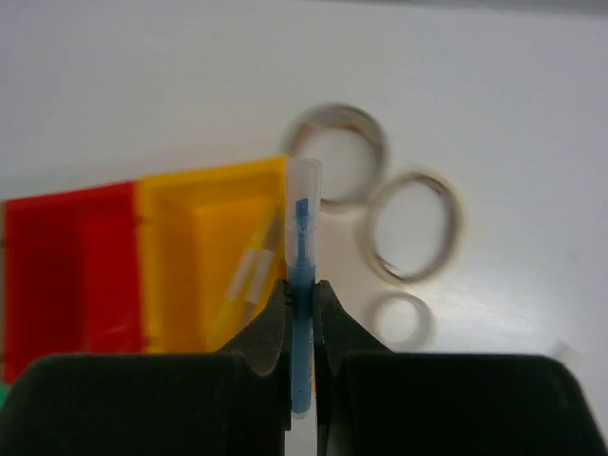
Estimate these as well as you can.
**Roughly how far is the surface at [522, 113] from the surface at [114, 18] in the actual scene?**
The direct distance between the surface at [522, 113] and the surface at [114, 18] works out to 421 mm.

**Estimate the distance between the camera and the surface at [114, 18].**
The camera is separated from the surface at [114, 18] by 396 mm.

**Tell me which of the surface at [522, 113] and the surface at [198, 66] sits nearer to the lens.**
Of the surface at [522, 113] and the surface at [198, 66], nearest the camera position is the surface at [522, 113].

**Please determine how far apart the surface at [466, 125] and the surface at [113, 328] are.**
A straight line from the surface at [466, 125] to the surface at [113, 328] would be 371 mm long.

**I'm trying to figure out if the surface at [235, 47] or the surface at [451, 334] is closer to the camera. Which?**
Looking at the surface at [235, 47] and the surface at [451, 334], what sits nearer the lens is the surface at [451, 334].

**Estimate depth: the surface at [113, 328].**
The picture puts the surface at [113, 328] at a depth of 346 mm.

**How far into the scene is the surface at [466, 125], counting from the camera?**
The depth of the surface at [466, 125] is 328 mm.

